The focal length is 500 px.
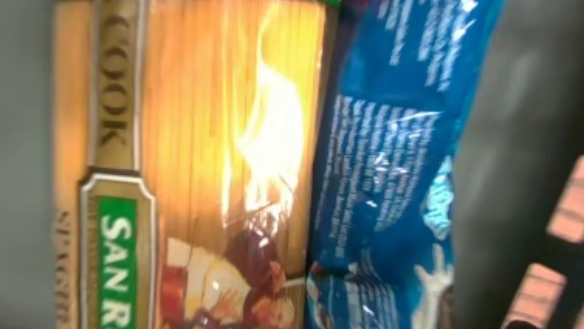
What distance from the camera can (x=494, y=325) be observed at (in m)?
0.174

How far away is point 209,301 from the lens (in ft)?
0.440

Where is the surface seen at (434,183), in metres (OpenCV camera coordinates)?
(0.039, 0.005, 0.143)

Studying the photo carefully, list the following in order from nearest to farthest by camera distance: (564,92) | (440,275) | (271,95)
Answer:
(271,95), (440,275), (564,92)

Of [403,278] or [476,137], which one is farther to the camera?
[476,137]

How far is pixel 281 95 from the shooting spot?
0.132 m

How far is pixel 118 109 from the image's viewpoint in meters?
0.137

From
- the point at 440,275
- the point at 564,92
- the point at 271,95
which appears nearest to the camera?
the point at 271,95

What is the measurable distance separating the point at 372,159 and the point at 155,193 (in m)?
0.059

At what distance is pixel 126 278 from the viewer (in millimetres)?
138

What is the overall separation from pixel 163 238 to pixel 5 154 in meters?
0.069

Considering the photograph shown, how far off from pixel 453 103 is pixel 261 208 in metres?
0.056

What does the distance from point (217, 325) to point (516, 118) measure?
4.84 inches

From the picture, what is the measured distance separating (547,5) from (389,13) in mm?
75

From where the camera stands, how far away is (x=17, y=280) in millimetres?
163

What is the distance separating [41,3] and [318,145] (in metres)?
0.100

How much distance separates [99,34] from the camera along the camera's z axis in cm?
13.8

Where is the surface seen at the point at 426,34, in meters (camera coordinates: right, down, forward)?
(0.033, -0.032, 0.129)

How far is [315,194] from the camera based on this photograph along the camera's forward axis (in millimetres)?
144

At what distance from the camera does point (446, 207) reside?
14.8 cm

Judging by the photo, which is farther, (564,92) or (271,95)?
(564,92)

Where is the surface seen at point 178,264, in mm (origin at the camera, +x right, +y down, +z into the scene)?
(-31, 27, 133)

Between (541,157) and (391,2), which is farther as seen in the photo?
(541,157)
